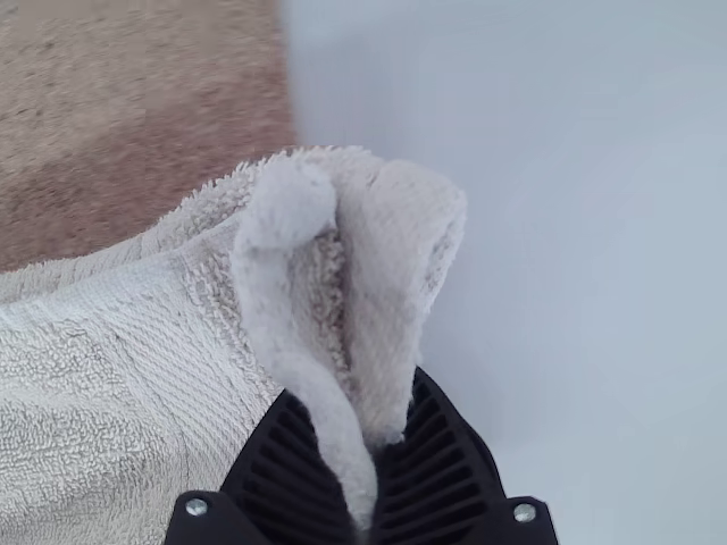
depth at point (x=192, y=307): 0.129 m
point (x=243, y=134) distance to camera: 0.128 m
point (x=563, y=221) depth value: 0.131 m
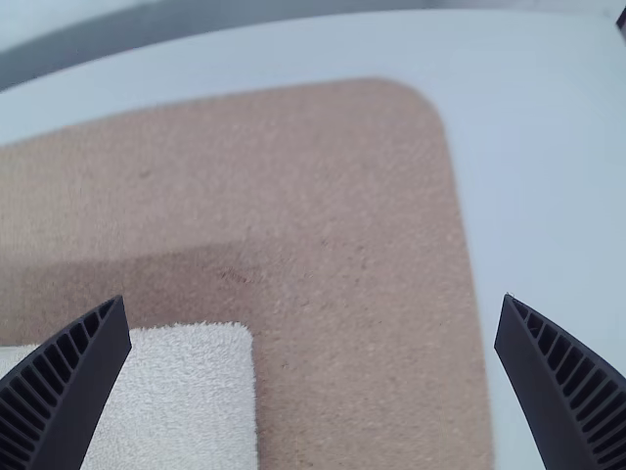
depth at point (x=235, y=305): 0.269 m
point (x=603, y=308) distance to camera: 0.265 m
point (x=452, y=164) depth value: 0.286 m
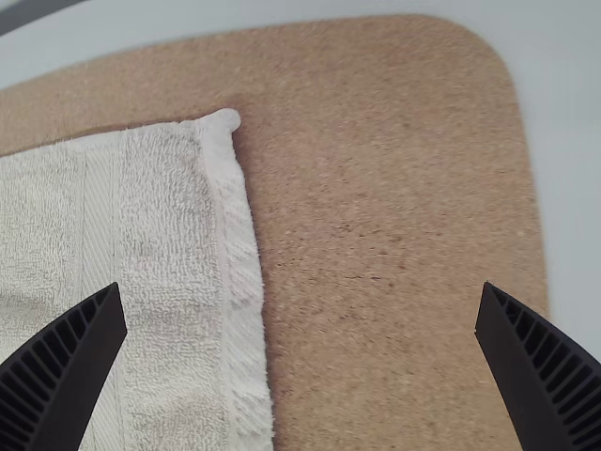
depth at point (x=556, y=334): 0.101 m
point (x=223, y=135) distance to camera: 0.217 m
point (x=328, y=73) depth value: 0.216 m
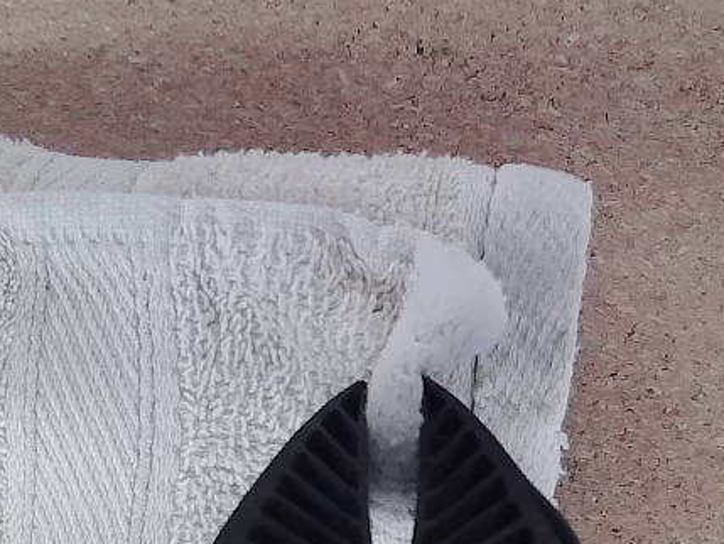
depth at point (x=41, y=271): 0.147 m
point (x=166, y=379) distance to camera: 0.145 m
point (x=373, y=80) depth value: 0.164 m
